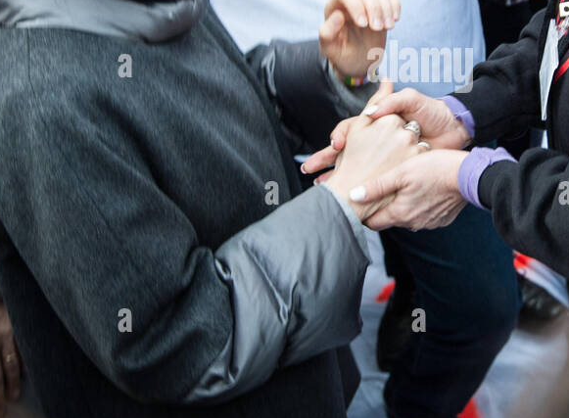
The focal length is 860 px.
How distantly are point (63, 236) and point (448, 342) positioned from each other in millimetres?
1139

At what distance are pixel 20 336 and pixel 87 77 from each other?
434 mm

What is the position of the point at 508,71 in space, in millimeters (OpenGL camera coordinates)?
(424, 258, -1579)

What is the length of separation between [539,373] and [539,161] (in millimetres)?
543

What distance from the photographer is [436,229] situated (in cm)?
186

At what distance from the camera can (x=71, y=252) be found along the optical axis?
3.76 feet

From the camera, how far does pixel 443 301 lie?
1.94 m

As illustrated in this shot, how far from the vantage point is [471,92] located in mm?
1573

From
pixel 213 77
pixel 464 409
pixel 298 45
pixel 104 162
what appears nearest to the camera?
pixel 104 162

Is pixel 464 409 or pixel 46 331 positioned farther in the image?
pixel 464 409

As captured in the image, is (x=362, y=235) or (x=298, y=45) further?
(x=298, y=45)

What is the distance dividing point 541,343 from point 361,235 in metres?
1.44

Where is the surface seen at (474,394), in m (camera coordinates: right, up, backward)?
(0.51, -0.50, -2.33)

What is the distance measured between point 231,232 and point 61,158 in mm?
313

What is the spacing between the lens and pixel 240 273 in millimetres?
1250

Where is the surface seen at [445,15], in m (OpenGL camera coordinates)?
(0.39, 0.47, -2.03)

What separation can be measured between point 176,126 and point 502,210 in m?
0.48

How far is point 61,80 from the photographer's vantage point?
3.74 feet

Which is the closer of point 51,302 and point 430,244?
point 51,302

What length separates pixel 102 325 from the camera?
1177mm

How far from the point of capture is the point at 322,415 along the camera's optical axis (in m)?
1.44

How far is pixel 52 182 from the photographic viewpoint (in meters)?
1.13

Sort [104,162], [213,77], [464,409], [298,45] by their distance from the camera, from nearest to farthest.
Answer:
[104,162] → [213,77] → [298,45] → [464,409]
